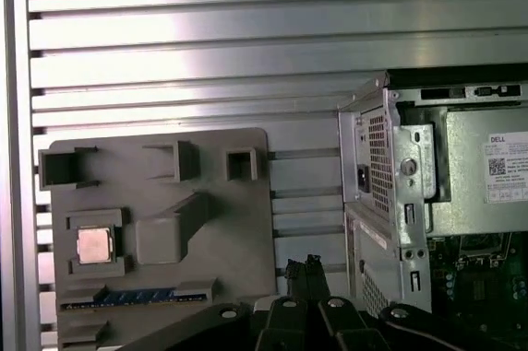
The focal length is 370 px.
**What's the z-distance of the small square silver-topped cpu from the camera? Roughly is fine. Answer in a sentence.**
The distance between the camera and the small square silver-topped cpu comes out to 14 inches.

